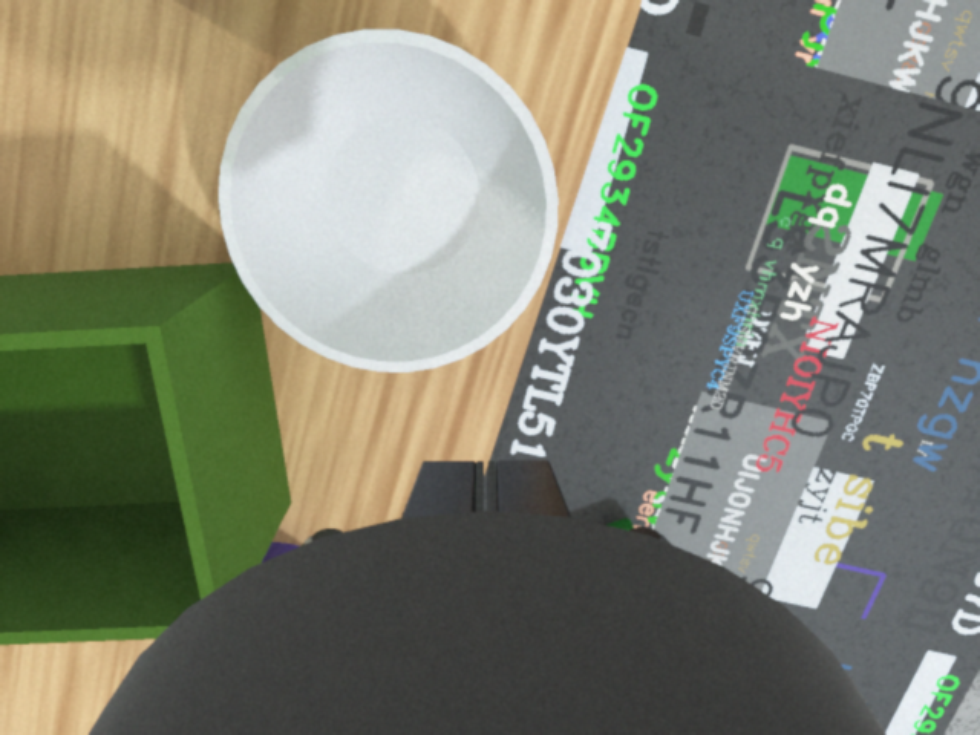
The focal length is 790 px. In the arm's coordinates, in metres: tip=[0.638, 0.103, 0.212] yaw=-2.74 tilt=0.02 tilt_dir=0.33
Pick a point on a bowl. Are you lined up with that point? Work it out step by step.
Bowl: pixel (388, 201)
Spot straight below the gripper: (493, 313)
Offset right in the picture ≈ -0.031 m
Offset up in the picture ≈ 0.036 m
Picture right, in the arm's axes = (cos(yaw), sin(yaw)) = (cos(-2.74), sin(-2.74)) = (-0.920, -0.391)
Picture up, in the arm's axes = (-sin(yaw), cos(yaw)) = (0.391, -0.920)
Move = offset right × picture right + offset up × picture up = -0.031 × (-0.920, -0.391) + 0.036 × (0.391, -0.920) = (0.043, -0.021) m
Target = tip + move = (0.638, 0.103) + (0.043, -0.021) = (0.681, 0.082) m
Length of the move = √(0.043² + (-0.021)²) = 0.048 m
Lined up (within 0.02 m)? 0.048 ≥ 0.02, so no
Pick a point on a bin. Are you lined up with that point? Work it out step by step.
Bin: pixel (112, 455)
Spot straight below the gripper: (493, 313)
Offset right in the picture ≈ -0.130 m
Offset up in the picture ≈ -0.049 m
Picture right, in the arm's axes = (cos(yaw), sin(yaw)) = (cos(-2.74), sin(-2.74)) = (-0.920, -0.391)
Picture up, in the arm's axes = (-sin(yaw), cos(yaw)) = (0.391, -0.920)
Move = offset right × picture right + offset up × picture up = -0.130 × (-0.920, -0.391) + (-0.049) × (0.391, -0.920) = (0.100, 0.096) m
Target = tip + move = (0.638, 0.103) + (0.100, 0.096) = (0.738, 0.199) m
Length of the move = √(0.100² + 0.096²) = 0.139 m
Lined up (within 0.02 m)? 0.139 ≥ 0.02, so no
